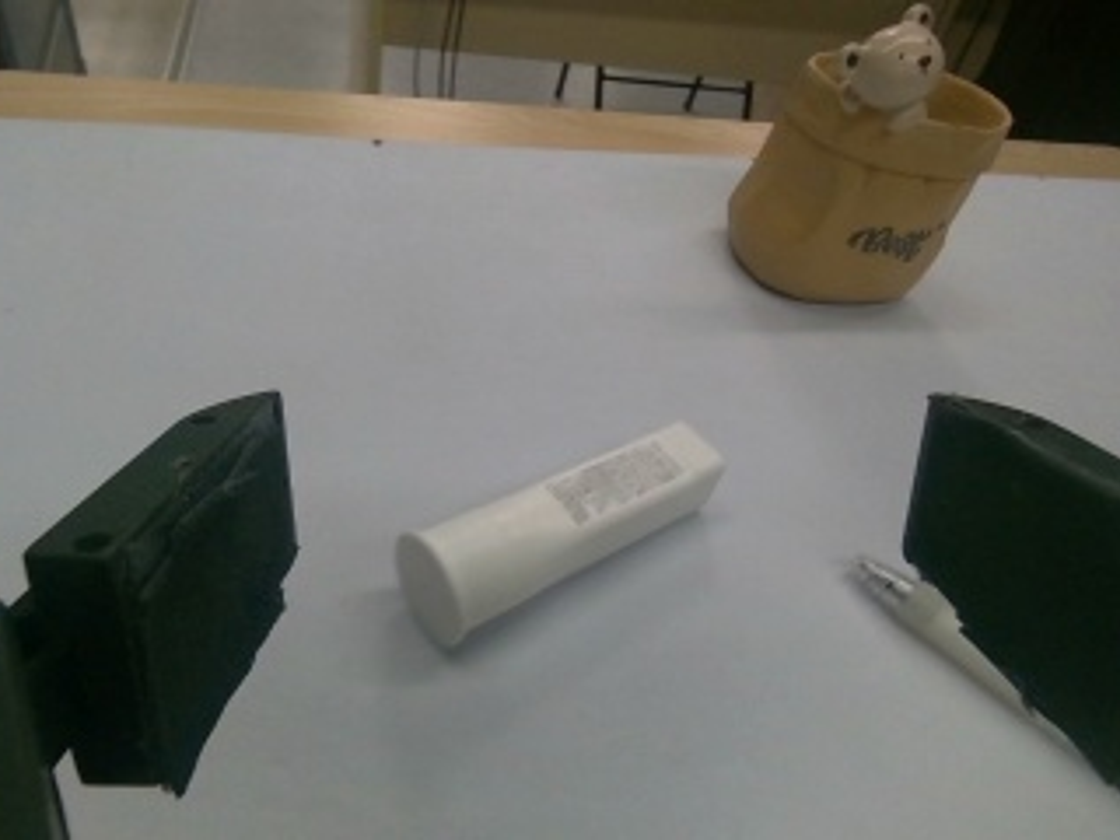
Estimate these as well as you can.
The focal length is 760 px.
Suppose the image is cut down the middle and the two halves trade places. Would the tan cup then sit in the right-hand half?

no

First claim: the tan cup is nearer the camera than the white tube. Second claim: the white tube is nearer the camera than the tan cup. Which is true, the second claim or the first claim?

the second claim

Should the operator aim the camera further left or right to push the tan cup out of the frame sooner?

left

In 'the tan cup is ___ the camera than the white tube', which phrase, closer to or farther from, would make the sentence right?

farther from

